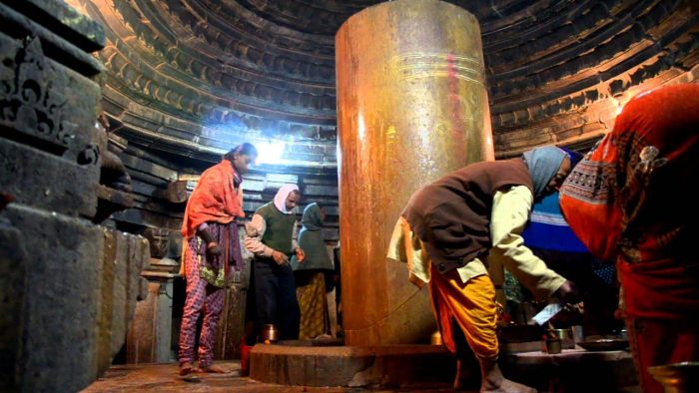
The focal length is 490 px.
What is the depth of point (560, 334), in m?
2.92
